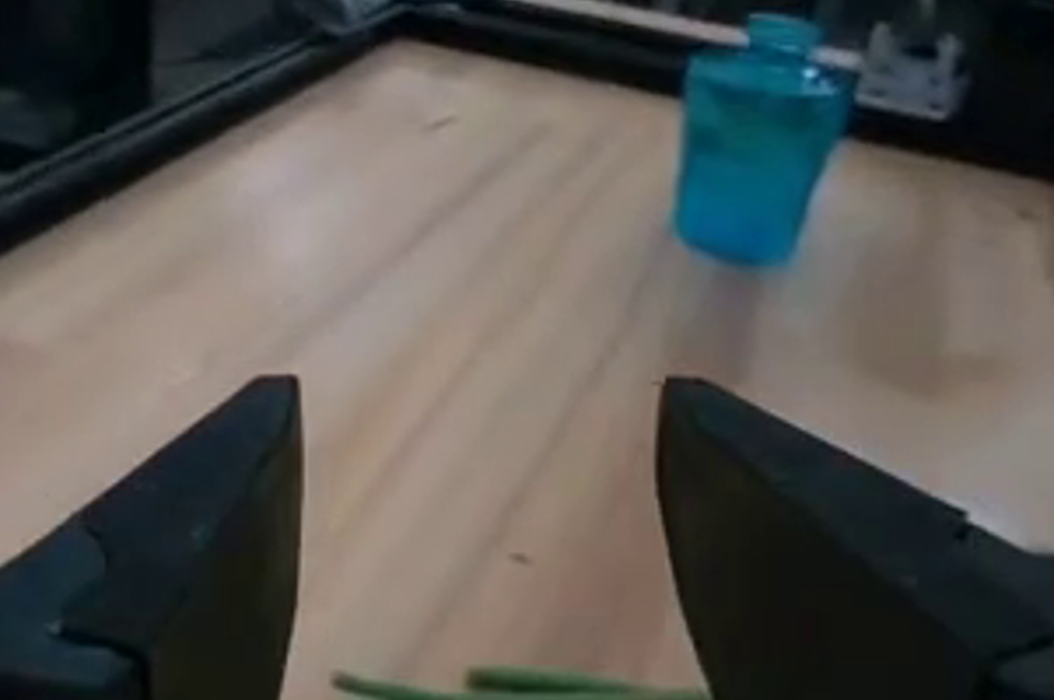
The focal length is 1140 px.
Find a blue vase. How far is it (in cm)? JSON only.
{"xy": [758, 138], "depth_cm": 46.3}
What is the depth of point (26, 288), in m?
0.421
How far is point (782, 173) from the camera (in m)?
0.469
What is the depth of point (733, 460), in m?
0.089
